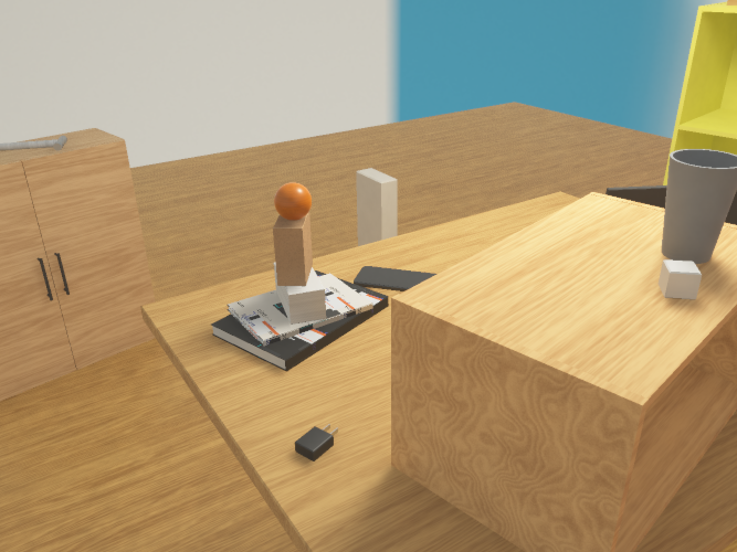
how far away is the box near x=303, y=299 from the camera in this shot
99.7 cm
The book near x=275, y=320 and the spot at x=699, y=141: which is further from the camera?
the spot at x=699, y=141
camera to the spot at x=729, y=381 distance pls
89.2 cm
